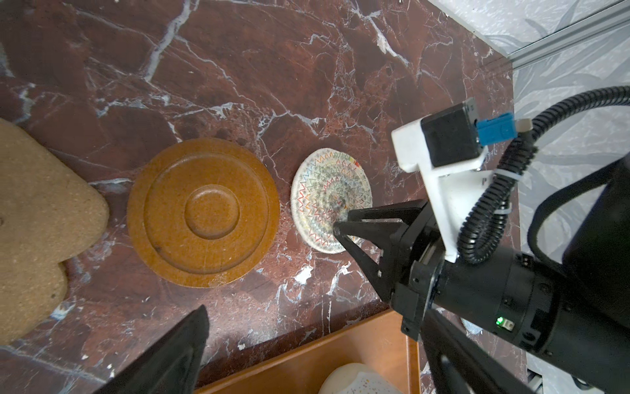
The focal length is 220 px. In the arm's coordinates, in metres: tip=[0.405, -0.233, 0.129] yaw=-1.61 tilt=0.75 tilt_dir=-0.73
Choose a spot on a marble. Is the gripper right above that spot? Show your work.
Marble: at (125, 77)
Where the gripper would land: (246, 271)
Error right in the picture ≈ -0.087 m
Error up in the picture ≈ 0.137 m
Picture right, in the arm's axes = (cos(yaw), sin(yaw)) = (cos(-1.61), sin(-1.61)) = (-0.039, -0.999)
Picture up, in the arm's axes = (-sin(yaw), cos(yaw)) = (0.999, -0.039)
Move = error right × picture right + error up × picture up = -0.087 × (-0.039, -0.999) + 0.137 × (0.999, -0.039) = (0.140, 0.082) m
Goal = tip + move = (0.405, -0.233) + (0.140, 0.082) = (0.545, -0.151) m
Length of the move = √(0.140² + 0.082²) = 0.162 m
Lined up (within 0.02 m)? 0.162 ≥ 0.02, so no
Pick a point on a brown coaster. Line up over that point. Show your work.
Brown coaster: at (204, 206)
Where the gripper would land: (246, 271)
Error right in the picture ≈ -0.034 m
Error up in the picture ≈ 0.052 m
Picture right, in the arm's axes = (cos(yaw), sin(yaw)) = (cos(-1.61), sin(-1.61)) = (-0.039, -0.999)
Picture up, in the arm's axes = (-sin(yaw), cos(yaw)) = (0.999, -0.039)
Move = error right × picture right + error up × picture up = -0.034 × (-0.039, -0.999) + 0.052 × (0.999, -0.039) = (0.053, 0.032) m
Goal = tip + move = (0.405, -0.233) + (0.053, 0.032) = (0.458, -0.201) m
Length of the move = √(0.053² + 0.032²) = 0.062 m
Lined up before moving (within 0.02 m)? 0.062 ≥ 0.02, so no
